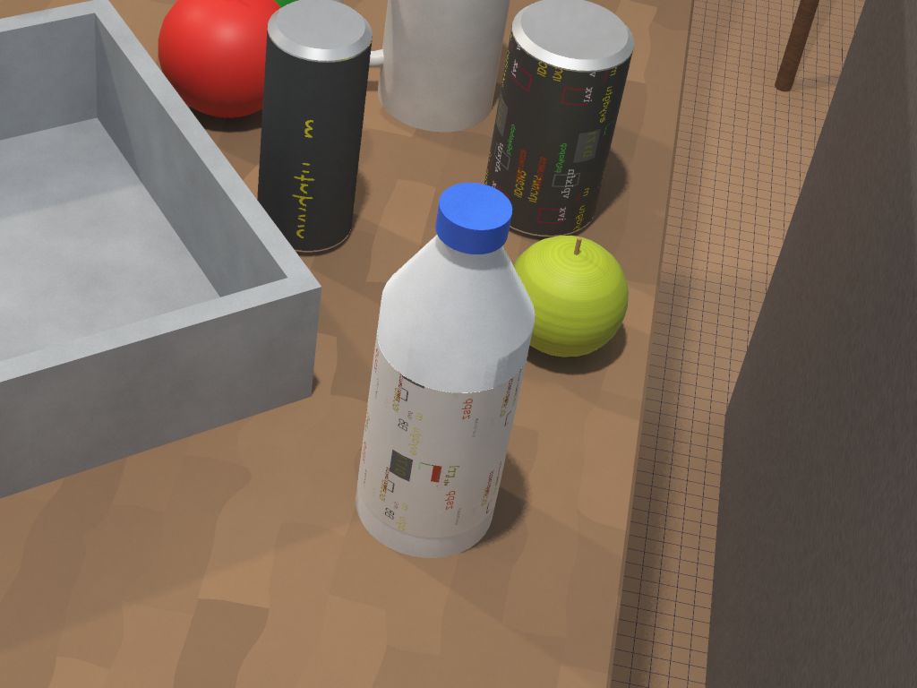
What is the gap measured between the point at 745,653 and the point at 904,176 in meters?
0.537

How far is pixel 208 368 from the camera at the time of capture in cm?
81.1

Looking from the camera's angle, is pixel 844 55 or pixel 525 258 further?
pixel 844 55

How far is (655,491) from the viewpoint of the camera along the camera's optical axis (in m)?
2.127

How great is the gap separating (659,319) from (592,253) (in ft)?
4.885

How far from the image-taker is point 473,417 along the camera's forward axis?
0.738 m

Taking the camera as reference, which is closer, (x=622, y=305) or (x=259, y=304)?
(x=259, y=304)

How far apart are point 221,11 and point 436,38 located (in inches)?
4.85

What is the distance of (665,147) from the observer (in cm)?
105.6

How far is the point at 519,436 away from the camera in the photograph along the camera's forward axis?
864mm

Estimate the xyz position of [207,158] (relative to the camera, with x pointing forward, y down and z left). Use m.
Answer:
(0.873, -0.094, 0.127)

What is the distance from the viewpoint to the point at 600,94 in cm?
91.0

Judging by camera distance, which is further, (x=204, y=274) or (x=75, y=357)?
(x=204, y=274)

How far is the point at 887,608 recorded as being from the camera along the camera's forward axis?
3.846ft

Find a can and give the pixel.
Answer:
(558,113)

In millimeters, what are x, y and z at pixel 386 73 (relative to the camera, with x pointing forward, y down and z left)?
(1032, -162, 43)

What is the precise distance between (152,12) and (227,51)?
14.4cm

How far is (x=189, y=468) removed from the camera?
822 millimetres
